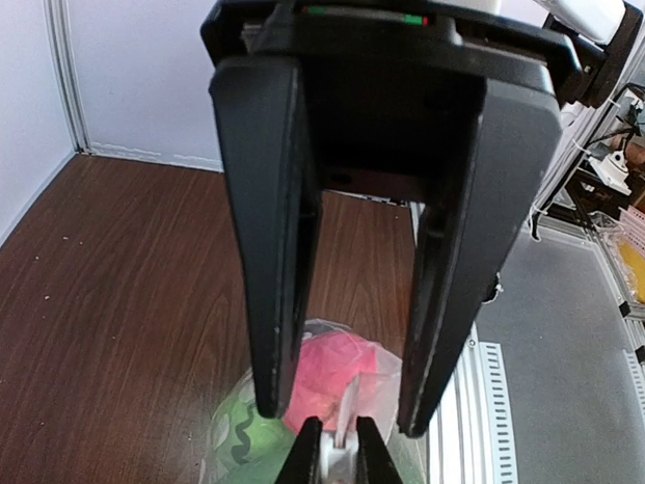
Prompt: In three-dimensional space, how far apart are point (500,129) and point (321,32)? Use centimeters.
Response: 4.4

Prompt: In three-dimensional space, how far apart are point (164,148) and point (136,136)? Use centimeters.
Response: 6.9

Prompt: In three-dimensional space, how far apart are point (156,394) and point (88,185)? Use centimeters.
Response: 42.3

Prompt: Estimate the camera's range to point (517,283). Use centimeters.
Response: 56.0

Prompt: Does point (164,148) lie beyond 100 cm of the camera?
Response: no

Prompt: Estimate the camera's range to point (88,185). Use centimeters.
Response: 54.9

